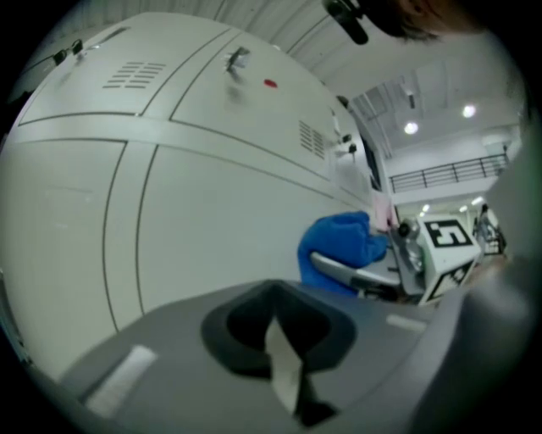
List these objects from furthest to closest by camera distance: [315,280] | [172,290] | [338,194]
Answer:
[338,194], [315,280], [172,290]

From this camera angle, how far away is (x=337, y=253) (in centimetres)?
11.6

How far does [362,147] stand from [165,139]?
2.166 feet

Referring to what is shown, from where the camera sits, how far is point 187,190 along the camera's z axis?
3.78 inches

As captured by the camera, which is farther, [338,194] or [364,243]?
[338,194]

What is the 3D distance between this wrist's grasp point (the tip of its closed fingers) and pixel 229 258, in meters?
0.050

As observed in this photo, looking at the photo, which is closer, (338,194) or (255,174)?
(255,174)

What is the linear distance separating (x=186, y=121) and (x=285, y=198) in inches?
5.48

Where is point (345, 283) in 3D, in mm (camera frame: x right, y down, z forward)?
(85, 77, 125)

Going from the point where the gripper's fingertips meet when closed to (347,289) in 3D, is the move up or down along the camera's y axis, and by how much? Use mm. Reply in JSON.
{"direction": "down", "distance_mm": 36}

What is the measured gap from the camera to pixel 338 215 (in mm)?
124

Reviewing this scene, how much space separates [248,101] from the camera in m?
0.140

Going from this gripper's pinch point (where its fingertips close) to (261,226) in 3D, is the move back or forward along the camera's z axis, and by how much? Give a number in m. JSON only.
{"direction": "forward", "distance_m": 0.022}

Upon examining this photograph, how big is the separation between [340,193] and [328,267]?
0.174 metres

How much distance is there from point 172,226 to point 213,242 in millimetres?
37

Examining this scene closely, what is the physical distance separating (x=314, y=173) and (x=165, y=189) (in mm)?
199

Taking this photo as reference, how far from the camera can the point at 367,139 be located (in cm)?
405.3

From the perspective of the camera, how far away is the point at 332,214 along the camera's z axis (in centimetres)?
21.4

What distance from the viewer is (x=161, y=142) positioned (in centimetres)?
8.3

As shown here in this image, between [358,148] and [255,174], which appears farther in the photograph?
[358,148]

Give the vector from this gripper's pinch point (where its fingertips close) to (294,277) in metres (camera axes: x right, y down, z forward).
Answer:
(0.020, 0.023, 0.041)

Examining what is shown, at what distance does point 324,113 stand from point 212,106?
304 millimetres

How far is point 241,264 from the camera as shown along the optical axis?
4.58 inches

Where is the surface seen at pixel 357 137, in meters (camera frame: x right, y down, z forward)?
(0.366, -0.339, 0.436)

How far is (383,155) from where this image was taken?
4383 mm

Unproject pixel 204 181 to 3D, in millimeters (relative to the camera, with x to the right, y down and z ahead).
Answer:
(-60, -31, 104)

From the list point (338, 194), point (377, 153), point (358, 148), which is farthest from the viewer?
point (377, 153)
